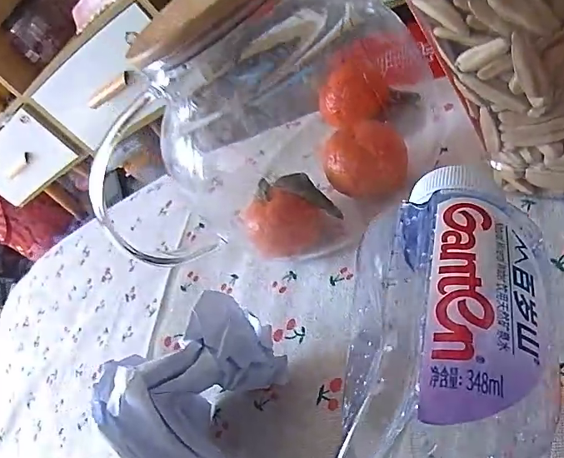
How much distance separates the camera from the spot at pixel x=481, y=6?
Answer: 13.7cm
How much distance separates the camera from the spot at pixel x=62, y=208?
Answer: 144.0cm
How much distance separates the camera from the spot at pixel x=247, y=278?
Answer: 27.7cm
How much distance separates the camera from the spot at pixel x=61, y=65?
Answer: 89.6cm
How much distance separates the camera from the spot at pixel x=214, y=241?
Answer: 31.3cm
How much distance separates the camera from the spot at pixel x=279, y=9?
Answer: 20.0cm
